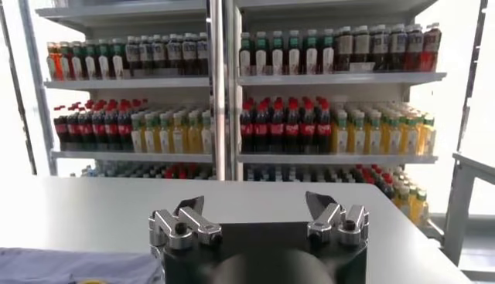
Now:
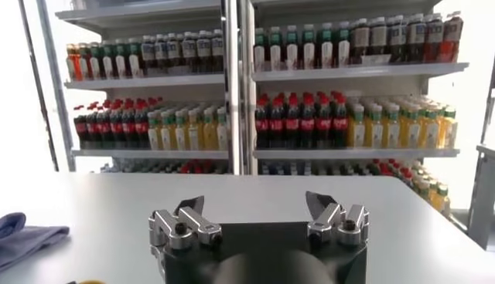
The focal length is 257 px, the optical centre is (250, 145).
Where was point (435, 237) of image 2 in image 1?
[408, 244]
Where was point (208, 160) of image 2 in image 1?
[193, 164]
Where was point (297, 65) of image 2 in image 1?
[282, 71]
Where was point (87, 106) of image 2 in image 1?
[69, 107]
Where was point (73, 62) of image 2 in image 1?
[54, 61]
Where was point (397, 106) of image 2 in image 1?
[379, 113]
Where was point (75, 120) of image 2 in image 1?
[55, 120]
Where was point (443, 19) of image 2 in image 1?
[423, 30]
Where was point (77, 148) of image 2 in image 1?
[57, 149]
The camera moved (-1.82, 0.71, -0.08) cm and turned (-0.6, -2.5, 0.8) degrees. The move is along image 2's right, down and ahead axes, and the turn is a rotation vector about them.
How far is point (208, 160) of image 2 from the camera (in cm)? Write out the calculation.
Same point in image 1: (193, 164)
Lens distortion: small
Without the rotation = (193, 164) rotated by (0.6, 2.5, -0.8) degrees = (205, 162)
Disparity in x = 205 − 208 = -3 px, too small to triangulate
Depth ≈ 144.8 cm
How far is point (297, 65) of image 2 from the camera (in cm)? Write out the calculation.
Same point in image 1: (282, 71)
Lens distortion: small
Without the rotation = (282, 71) rotated by (0.6, 2.5, -0.8) degrees = (293, 67)
Disparity in x = 293 − 297 = -4 px, too small to triangulate
Depth ≈ 116.3 cm
